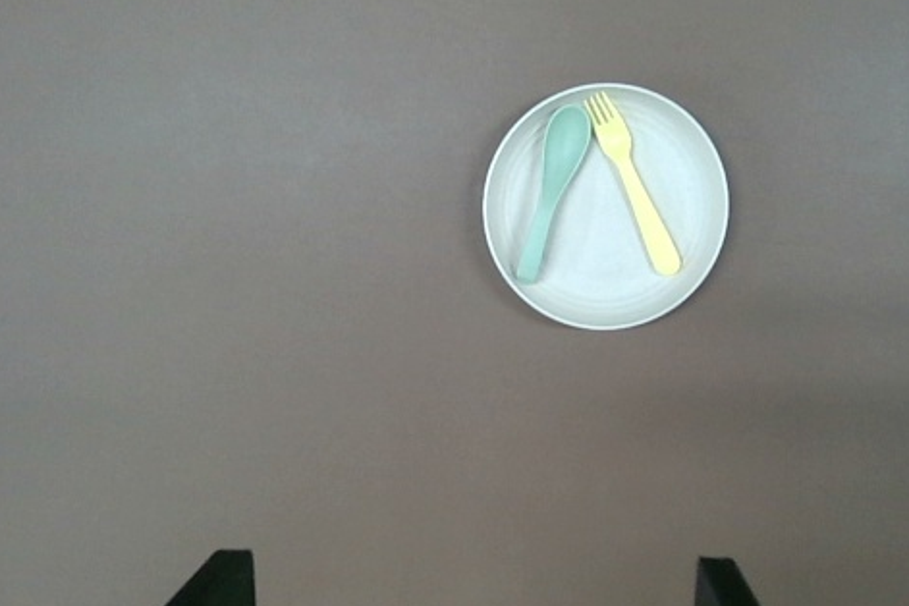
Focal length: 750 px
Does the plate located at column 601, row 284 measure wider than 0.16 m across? Yes.
